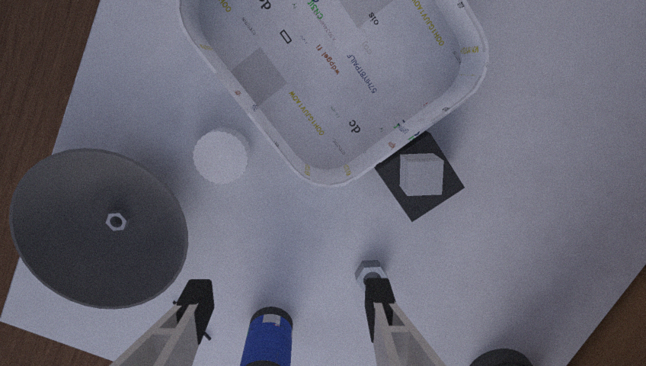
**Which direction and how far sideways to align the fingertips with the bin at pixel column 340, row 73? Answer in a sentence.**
The arm's lateral step to align the jaws with the bin is 3.4 centimeters right.

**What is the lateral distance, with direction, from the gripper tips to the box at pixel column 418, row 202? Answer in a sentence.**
The left/right gap between the gripper fingers and the box at pixel column 418, row 202 measures 10.8 centimeters right.

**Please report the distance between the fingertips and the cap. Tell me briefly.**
Straight-line range from the fingertips to the cap: 27.0 centimeters.

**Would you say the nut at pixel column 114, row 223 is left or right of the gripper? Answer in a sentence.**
To bring the tool in line with the nut at pixel column 114, row 223, nudge it left.

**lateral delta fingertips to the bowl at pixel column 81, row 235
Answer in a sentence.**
The lateral offset of the bowl from the gripper fingertips is 24.6 centimeters left.

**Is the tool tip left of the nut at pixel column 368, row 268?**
yep

